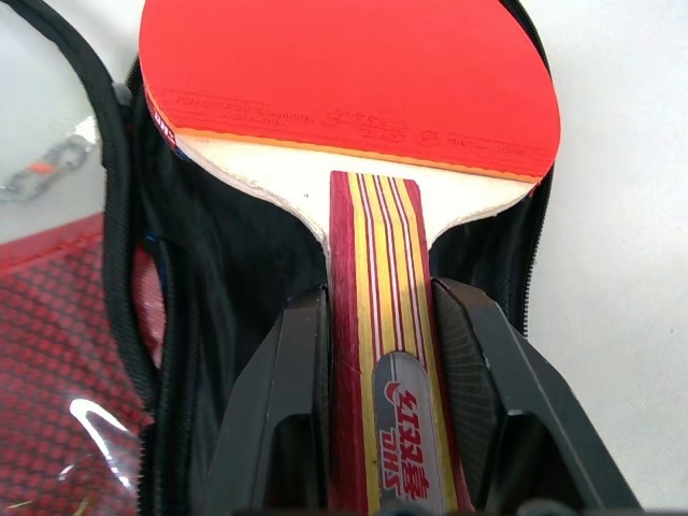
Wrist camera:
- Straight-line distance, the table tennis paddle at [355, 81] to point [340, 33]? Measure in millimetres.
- 18 mm
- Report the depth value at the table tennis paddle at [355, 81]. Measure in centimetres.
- 12.6 cm
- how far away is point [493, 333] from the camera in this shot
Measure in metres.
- 0.071 m
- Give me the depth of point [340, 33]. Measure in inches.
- 5.1 in
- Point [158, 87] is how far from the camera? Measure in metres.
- 0.112 m
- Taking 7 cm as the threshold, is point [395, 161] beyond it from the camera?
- yes
